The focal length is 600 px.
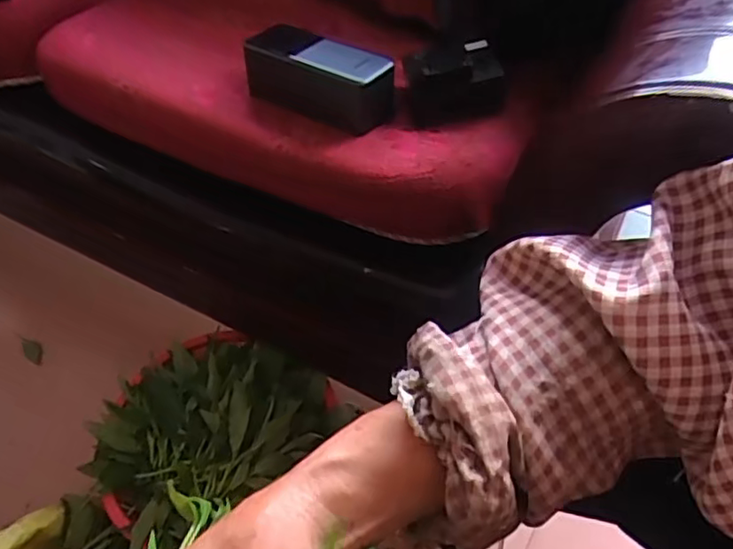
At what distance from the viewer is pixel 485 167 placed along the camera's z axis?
474mm

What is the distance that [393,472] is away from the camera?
25.9 centimetres

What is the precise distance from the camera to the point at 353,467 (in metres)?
0.258

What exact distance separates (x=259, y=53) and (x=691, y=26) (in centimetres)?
32.9

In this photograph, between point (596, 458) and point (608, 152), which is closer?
point (596, 458)

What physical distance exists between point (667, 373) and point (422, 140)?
0.945 ft

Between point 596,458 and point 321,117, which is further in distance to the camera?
point 321,117

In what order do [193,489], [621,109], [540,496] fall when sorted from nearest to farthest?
[540,496] → [621,109] → [193,489]

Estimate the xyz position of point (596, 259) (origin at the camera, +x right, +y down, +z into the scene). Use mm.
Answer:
(110, -7, 287)

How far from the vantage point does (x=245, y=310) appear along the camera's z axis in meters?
0.669

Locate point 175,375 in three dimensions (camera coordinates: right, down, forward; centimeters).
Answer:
(-21.9, 11.6, 68.8)

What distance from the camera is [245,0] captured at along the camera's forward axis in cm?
72.7

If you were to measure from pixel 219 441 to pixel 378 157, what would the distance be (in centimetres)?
32.6

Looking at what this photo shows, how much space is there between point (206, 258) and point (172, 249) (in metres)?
0.054

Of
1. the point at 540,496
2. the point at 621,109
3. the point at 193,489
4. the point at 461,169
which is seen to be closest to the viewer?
the point at 540,496

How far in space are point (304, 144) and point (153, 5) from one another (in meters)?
0.315

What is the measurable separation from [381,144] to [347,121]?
38 millimetres

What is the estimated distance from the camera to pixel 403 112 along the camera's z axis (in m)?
0.505

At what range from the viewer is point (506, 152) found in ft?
1.565

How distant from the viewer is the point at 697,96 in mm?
266

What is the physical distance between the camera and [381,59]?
0.475 m

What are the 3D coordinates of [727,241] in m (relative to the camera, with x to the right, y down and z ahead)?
(0.157, -0.014, 0.260)

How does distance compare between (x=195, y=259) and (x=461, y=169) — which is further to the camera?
(x=195, y=259)
